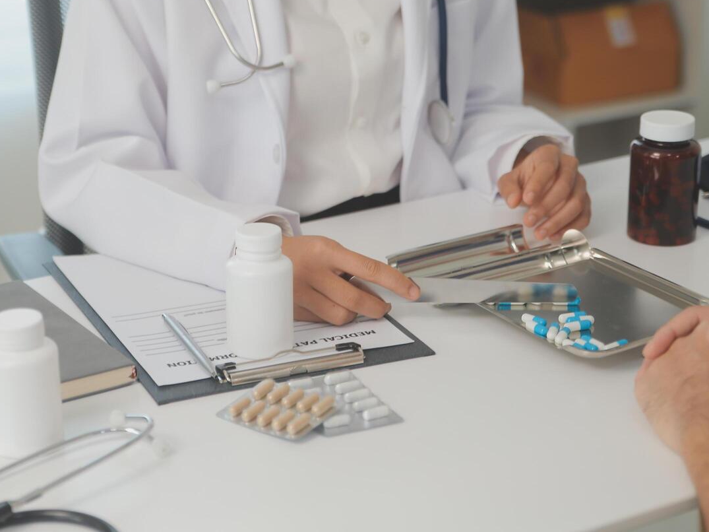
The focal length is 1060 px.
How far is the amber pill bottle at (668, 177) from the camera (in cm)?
120.1
